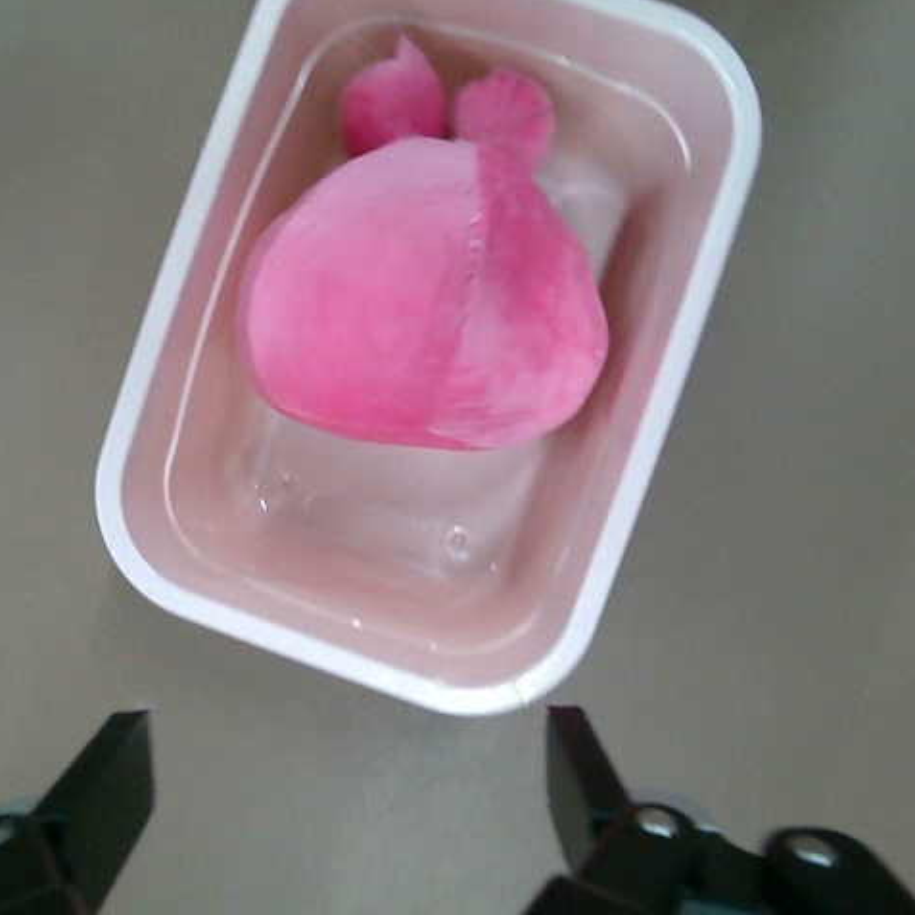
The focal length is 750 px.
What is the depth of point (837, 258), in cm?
45.6
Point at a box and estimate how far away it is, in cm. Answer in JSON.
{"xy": [442, 580], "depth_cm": 45.6}
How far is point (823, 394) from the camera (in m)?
0.456
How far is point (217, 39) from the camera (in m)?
0.477
